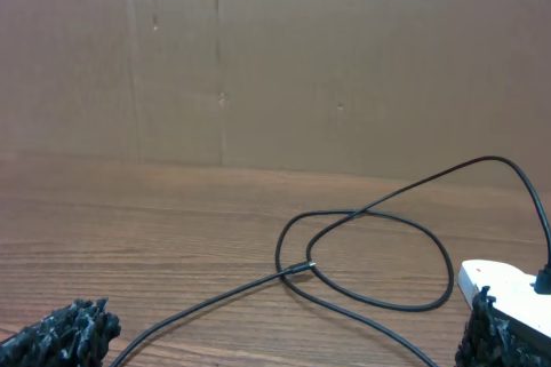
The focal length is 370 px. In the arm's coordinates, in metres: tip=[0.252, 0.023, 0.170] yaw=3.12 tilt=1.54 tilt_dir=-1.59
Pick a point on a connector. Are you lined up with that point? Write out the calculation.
Connector: pixel (546, 279)
Where the gripper would land if lowered straight down: below the picture
Error right in the picture: about 0.203 m
Error up in the picture: about 0.154 m
Picture right, in the arm's axes = (cos(yaw), sin(yaw)) = (cos(3.12), sin(3.12)) = (-1.000, 0.022)
Picture up, in the arm's axes = (-sin(yaw), cos(yaw)) = (-0.022, -1.000)
Move = error right * picture right + error up * picture up = 0.203 * (-1.000, 0.022) + 0.154 * (-0.022, -1.000) = (-0.206, -0.150) m
New position = tip + move = (0.252, 0.023) + (-0.206, -0.150) = (0.046, -0.127) m
Distance to move = sqrt((-0.206)^2 + (-0.150)^2) = 0.255 m
Lined up (within 0.02 m)? 0.255 >= 0.02, so no
